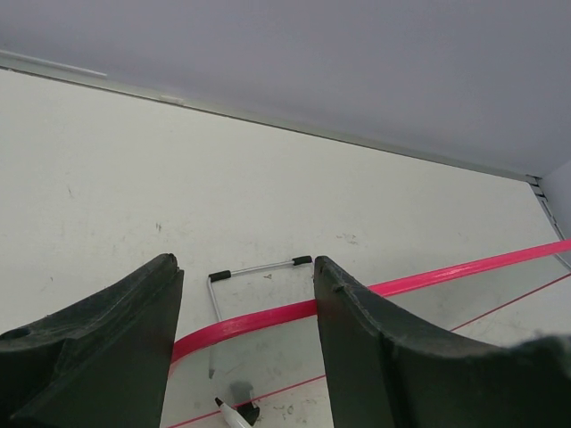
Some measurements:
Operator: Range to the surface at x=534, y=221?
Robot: 82.5 centimetres
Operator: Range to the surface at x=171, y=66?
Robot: 59.3 centimetres
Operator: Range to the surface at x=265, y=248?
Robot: 53.0 centimetres
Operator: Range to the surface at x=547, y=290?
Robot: 71.6 centimetres
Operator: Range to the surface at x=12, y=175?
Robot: 44.3 centimetres
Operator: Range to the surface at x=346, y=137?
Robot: 74.8 centimetres
